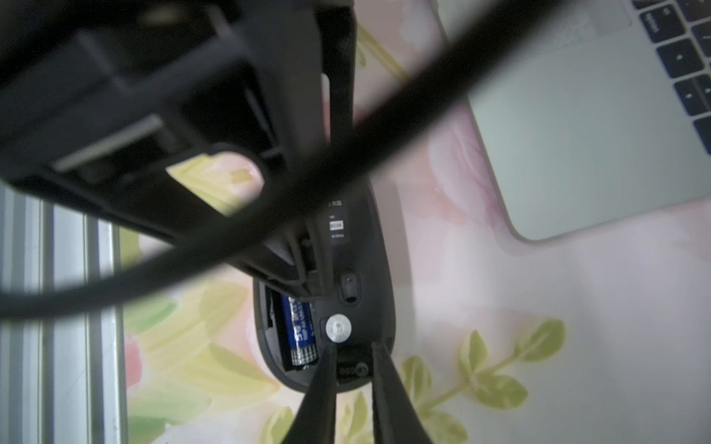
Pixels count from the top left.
closer to camera (the point at 633,188 vs the point at 62,328) = the point at 633,188
camera-to-point at 497,296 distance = 12 centimeters
the point at 279,300 distance from lens = 11 centimeters
point-to-point distance the point at 486,411–the point at 375,427 = 7 centimeters
